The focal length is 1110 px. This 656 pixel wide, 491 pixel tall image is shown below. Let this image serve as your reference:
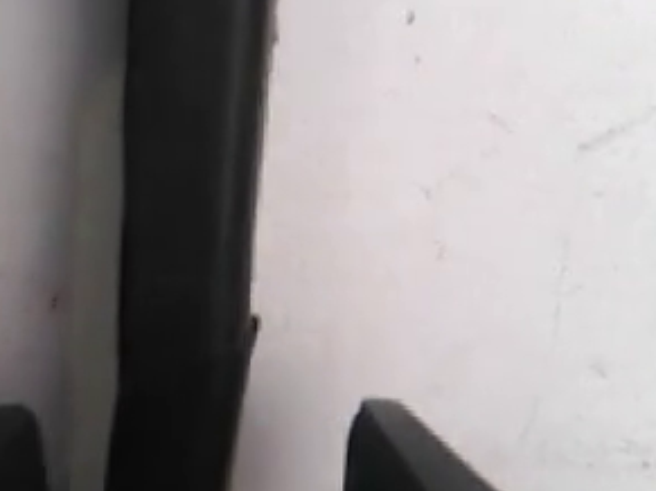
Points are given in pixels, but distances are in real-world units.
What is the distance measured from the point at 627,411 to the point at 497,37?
0.174 feet

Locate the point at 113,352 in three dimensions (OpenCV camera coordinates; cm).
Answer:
(-3.0, 1.5, 15.2)

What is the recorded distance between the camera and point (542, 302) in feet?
0.497

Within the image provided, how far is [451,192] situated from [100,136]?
0.047 metres

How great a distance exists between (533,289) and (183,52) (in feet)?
0.217

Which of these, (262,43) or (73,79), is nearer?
(262,43)

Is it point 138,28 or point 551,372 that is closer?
point 138,28

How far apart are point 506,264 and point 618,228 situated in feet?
0.048

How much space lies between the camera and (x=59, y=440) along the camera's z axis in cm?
15.5

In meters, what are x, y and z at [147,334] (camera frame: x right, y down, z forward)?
(-0.018, 0.009, 0.111)

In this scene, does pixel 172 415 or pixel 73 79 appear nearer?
pixel 172 415

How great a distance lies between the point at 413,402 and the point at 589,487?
0.026 m

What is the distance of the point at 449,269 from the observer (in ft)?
0.492

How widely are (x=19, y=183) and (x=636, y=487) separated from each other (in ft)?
0.305

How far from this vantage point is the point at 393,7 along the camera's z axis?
0.465ft

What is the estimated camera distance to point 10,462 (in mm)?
98

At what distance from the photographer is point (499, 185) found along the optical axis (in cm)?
14.7

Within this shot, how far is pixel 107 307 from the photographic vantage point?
150 mm

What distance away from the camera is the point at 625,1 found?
0.466 feet

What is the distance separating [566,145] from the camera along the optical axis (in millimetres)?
146

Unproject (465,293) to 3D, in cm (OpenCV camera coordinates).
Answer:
(1.8, 0.6, 15.1)
